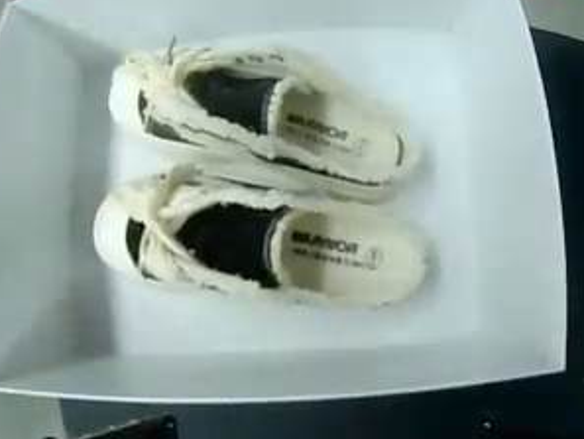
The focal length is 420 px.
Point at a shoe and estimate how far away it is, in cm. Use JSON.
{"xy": [181, 227], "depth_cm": 27.4}
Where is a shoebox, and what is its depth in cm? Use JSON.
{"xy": [413, 12], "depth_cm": 30.3}
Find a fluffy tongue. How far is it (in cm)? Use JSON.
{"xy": [238, 99], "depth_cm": 26.3}
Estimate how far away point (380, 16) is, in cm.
31.3
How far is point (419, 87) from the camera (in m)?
0.337
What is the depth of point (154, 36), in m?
0.312
